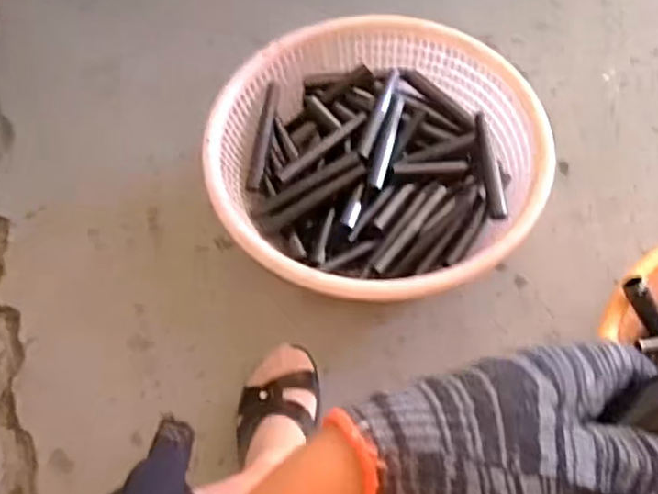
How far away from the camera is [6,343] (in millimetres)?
821

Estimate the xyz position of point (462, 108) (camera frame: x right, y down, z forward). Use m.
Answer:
(0.182, -0.187, 0.892)

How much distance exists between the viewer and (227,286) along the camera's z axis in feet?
2.783

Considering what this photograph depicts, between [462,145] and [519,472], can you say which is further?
[462,145]

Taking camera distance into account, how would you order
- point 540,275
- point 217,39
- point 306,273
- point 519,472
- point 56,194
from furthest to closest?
point 217,39 → point 56,194 → point 540,275 → point 306,273 → point 519,472

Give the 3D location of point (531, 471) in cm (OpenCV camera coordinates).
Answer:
(6.9, 7.6, 22.8)

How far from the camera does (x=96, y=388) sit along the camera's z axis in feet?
2.603

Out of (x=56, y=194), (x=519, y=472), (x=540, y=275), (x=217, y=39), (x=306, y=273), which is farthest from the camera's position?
(x=217, y=39)

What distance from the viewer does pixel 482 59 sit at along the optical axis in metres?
0.860

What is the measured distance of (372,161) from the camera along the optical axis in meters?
0.821

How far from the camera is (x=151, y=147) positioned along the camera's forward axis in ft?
3.137

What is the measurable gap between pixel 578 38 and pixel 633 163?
0.248 meters

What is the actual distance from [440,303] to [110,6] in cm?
72.5

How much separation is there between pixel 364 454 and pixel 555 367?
0.081 m

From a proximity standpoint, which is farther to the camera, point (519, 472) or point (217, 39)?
point (217, 39)

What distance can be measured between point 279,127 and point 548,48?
456 mm

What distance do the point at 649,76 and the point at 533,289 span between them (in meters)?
0.436

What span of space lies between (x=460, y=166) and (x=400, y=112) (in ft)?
0.350

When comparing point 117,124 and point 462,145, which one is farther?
point 117,124

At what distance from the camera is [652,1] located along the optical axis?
1090mm

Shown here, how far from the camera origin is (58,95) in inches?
39.77

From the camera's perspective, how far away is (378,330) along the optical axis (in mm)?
808

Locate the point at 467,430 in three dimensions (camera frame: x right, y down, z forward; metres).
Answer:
(0.047, 0.062, 0.230)
